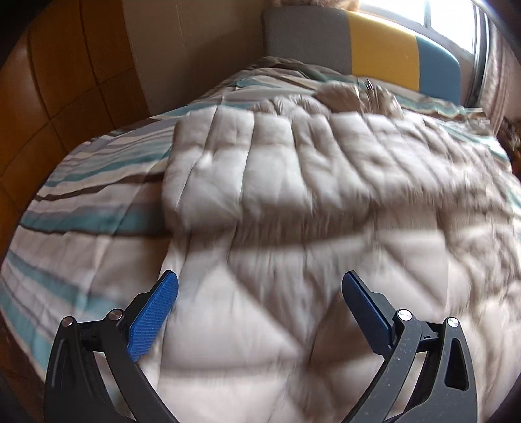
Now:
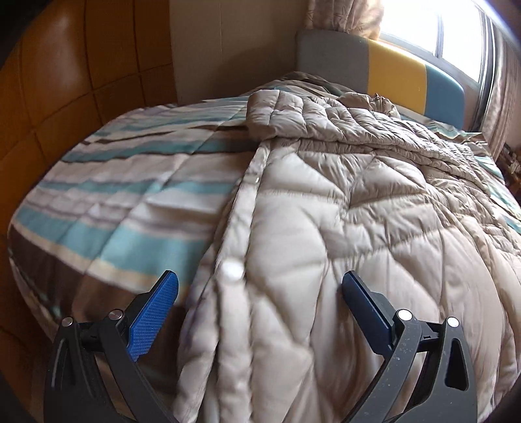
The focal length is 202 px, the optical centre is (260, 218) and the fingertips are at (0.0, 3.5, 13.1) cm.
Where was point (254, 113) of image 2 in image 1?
[171, 168]
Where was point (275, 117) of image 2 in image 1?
[192, 185]
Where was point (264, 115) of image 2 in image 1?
[180, 177]
